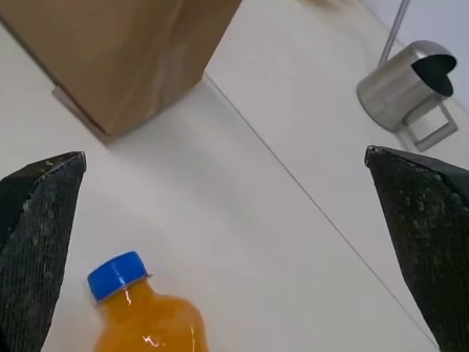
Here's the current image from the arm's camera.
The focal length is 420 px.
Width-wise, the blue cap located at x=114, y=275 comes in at 1.4 centimetres.
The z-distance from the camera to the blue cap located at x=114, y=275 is 19.1 centimetres.
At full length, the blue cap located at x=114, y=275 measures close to 2.7 centimetres.
